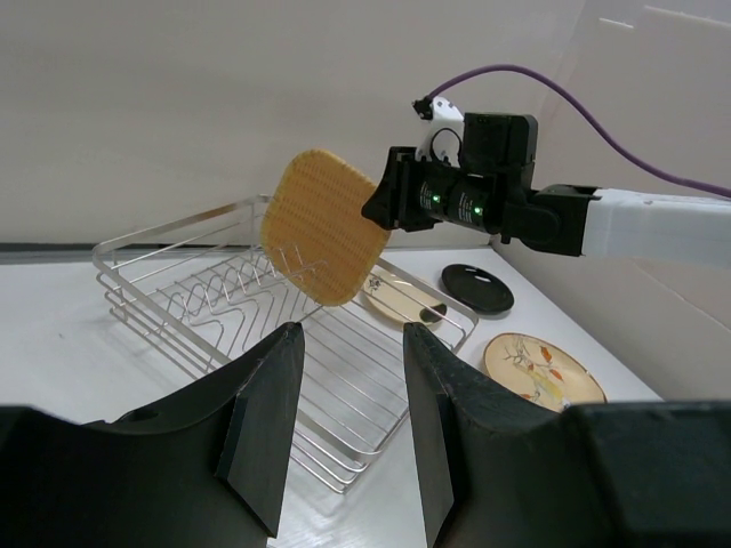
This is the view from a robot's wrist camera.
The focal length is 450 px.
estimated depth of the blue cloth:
Not found
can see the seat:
No
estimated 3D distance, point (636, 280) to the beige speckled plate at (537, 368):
12 inches
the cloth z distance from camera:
Can't see any cloth
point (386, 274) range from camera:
33 inches
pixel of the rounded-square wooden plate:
(320, 240)
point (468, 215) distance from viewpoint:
18 inches
